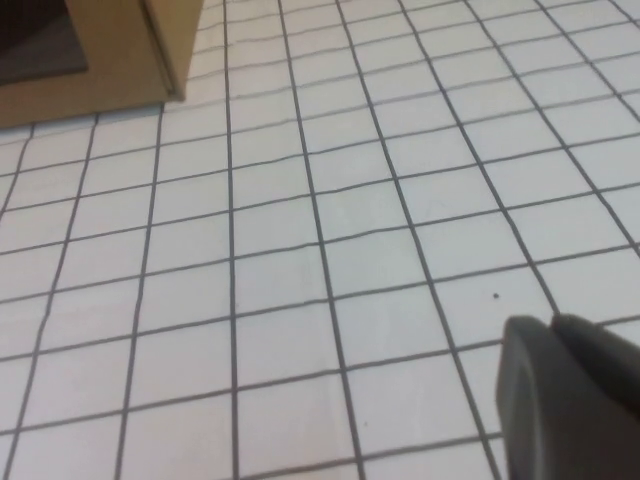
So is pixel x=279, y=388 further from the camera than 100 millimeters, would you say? Yes
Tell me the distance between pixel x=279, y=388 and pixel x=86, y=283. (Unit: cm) 12.9 centimeters
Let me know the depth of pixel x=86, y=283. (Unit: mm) Looks like 322 millimeters.
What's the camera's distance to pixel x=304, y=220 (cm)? 33.4 centimeters, roughly.
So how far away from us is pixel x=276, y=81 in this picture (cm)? Roughly 44.5 centimeters.
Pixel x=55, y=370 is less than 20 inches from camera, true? Yes
